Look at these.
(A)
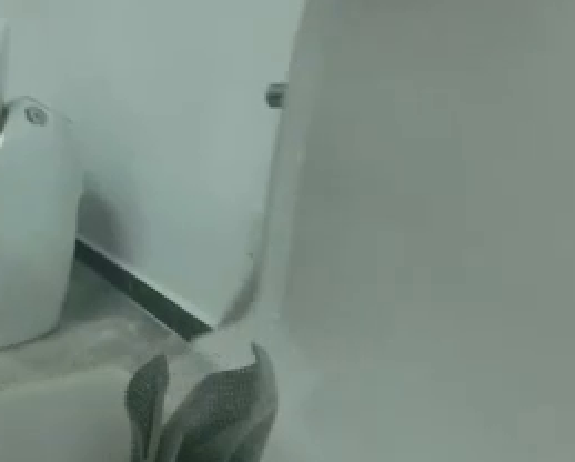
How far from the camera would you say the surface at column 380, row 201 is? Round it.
approx. 17 cm
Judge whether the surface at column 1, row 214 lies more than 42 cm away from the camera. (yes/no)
yes
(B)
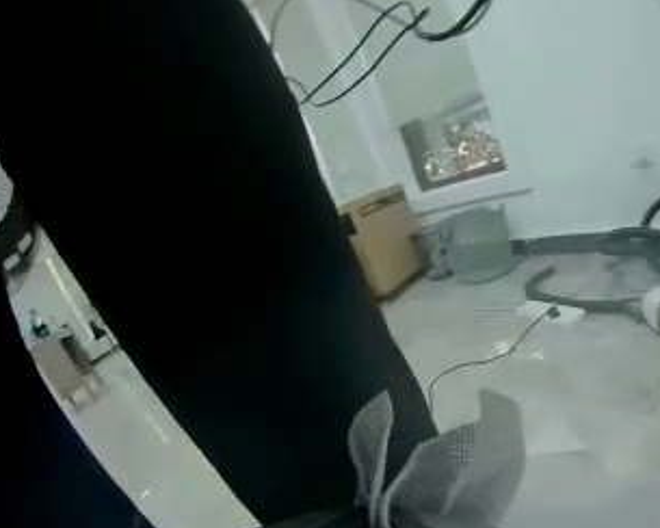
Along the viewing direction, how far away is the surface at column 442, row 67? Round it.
approx. 169 cm
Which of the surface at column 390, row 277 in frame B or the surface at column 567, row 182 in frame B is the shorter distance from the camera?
the surface at column 567, row 182 in frame B
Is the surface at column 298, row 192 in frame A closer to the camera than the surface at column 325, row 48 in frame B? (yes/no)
yes
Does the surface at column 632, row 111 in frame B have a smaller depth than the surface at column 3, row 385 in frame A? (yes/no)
no
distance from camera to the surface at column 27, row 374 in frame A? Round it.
approx. 58 cm
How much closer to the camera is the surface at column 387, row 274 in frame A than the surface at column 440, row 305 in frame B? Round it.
121 cm
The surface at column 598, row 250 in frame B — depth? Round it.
approx. 118 cm
